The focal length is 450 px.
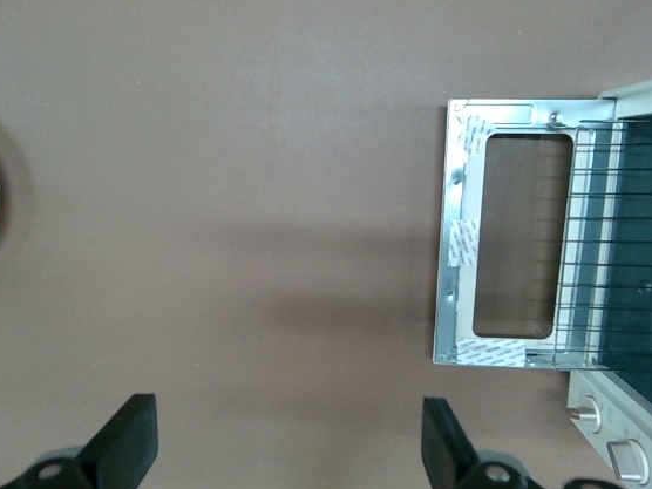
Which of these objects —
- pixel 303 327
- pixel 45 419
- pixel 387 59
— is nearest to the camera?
pixel 387 59

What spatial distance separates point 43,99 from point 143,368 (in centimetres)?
34.0

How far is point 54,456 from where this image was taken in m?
0.100

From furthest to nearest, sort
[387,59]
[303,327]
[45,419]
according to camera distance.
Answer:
1. [45,419]
2. [303,327]
3. [387,59]

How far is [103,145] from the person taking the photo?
1.693 ft

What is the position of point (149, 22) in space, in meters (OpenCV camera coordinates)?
(-0.193, -0.243, 0.489)

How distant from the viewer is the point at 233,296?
544 millimetres

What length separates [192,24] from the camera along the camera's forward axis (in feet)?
1.601

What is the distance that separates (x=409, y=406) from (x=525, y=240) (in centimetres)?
24.6

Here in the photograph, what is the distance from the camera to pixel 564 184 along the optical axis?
1.659 feet

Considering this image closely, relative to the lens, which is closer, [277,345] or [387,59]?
[387,59]

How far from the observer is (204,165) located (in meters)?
0.516

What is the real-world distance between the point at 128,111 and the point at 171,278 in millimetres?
198

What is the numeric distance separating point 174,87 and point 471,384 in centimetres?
49.6

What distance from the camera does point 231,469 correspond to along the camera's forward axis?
58.9cm

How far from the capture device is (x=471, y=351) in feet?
1.660

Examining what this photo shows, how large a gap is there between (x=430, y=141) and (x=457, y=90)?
0.200 feet

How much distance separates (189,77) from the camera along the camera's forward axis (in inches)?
19.63

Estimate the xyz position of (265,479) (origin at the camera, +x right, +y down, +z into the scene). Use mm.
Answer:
(-79, 308, 590)

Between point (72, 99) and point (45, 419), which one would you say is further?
point (45, 419)

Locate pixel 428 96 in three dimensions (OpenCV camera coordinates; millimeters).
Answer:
(113, -163, 495)

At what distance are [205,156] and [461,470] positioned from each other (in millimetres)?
469

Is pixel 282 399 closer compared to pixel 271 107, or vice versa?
pixel 271 107
